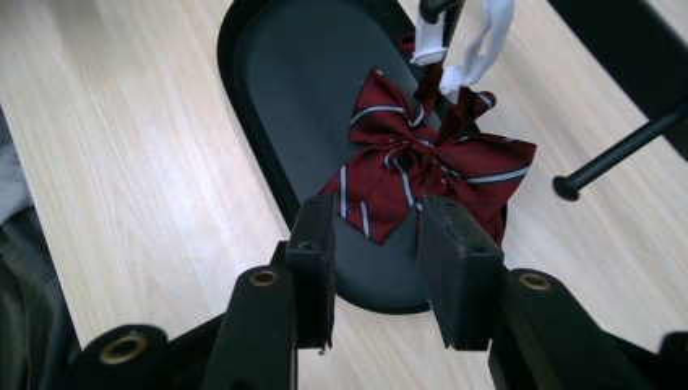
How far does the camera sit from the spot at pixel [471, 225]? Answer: Roughly 8.3cm.
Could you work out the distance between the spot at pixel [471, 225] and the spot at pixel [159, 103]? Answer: Roughly 31.4cm.
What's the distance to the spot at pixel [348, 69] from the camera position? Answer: Roughly 30.1cm.
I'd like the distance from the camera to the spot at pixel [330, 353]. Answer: Roughly 26.3cm.
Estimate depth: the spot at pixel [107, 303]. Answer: Roughly 28.3cm.
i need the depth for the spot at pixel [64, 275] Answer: Roughly 29.0cm.
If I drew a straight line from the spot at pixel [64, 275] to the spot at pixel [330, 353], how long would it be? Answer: Roughly 22.9cm.
